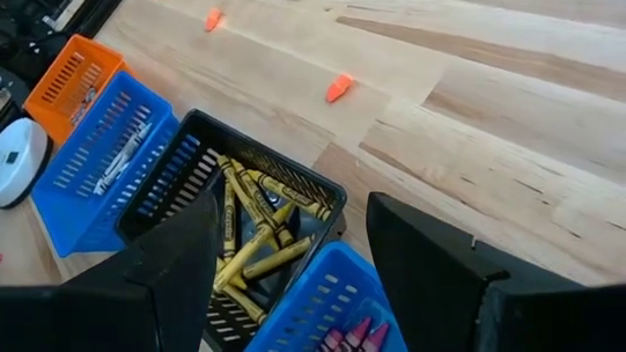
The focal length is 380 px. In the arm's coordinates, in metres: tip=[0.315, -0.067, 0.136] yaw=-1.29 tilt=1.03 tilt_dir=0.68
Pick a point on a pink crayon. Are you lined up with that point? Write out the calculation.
Pink crayon: pixel (360, 330)
Where the gripper would land if lowered vertically: (419, 287)
Gap right in the image ≈ -0.034 m
Gap up in the image ≈ -0.021 m
Image right, in the arm's axes = (cos(yaw), sin(yaw)) = (cos(-1.29), sin(-1.29)) = (0.277, -0.961)
Image up, in the arm's axes = (-sin(yaw), cos(yaw)) = (0.961, 0.277)
Move = gap right · image right + gap up · image up = -0.034 · (0.277, -0.961) + (-0.021) · (0.961, 0.277) = (-0.030, 0.027) m
New position = tip + move = (0.315, -0.067) + (-0.030, 0.027) = (0.285, -0.040) m
Distance to move = √((-0.030)² + 0.027²) = 0.040 m
Lined up (within 0.02 m)? 0.040 ≥ 0.02, so no
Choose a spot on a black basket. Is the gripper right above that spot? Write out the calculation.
Black basket: pixel (184, 176)
Where the gripper would land if lowered vertically: (419, 287)
Gap right in the image ≈ -0.159 m
Gap up in the image ≈ 0.098 m
Image right, in the arm's axes = (cos(yaw), sin(yaw)) = (cos(-1.29), sin(-1.29)) = (0.277, -0.961)
Image up, in the arm's axes = (-sin(yaw), cos(yaw)) = (0.961, 0.277)
Move = gap right · image right + gap up · image up = -0.159 · (0.277, -0.961) + 0.098 · (0.961, 0.277) = (0.050, 0.180) m
New position = tip + move = (0.315, -0.067) + (0.050, 0.180) = (0.365, 0.113) m
Distance to move = √(0.050² + 0.180²) = 0.187 m
Lined up (within 0.02 m)? 0.187 ≥ 0.02, so no
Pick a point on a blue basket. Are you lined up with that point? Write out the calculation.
Blue basket: pixel (79, 213)
Where the gripper would land if lowered vertically: (419, 287)
Gap right in the image ≈ -0.295 m
Gap up in the image ≈ 0.091 m
Image right, in the arm's axes = (cos(yaw), sin(yaw)) = (cos(-1.29), sin(-1.29)) = (0.277, -0.961)
Image up, in the arm's axes = (-sin(yaw), cos(yaw)) = (0.961, 0.277)
Move = gap right · image right + gap up · image up = -0.295 · (0.277, -0.961) + 0.091 · (0.961, 0.277) = (0.006, 0.309) m
New position = tip + move = (0.315, -0.067) + (0.006, 0.309) = (0.321, 0.242) m
Distance to move = √(0.006² + 0.309²) = 0.309 m
Lined up (within 0.02 m)? 0.309 ≥ 0.02, so no
